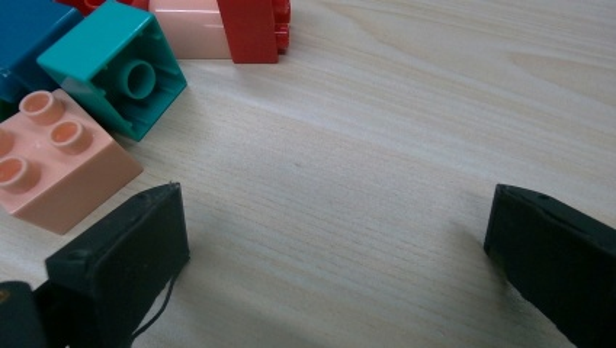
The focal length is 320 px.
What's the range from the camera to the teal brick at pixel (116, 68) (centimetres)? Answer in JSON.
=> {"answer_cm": 10.0}
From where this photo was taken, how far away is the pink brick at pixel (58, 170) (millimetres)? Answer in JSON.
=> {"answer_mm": 89}
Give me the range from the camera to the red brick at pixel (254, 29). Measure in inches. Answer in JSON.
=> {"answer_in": 4.7}
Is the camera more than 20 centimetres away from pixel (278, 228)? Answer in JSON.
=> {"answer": false}
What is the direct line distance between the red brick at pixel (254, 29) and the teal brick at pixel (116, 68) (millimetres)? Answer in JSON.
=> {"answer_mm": 50}
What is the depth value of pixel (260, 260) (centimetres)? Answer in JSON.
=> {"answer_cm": 9.7}
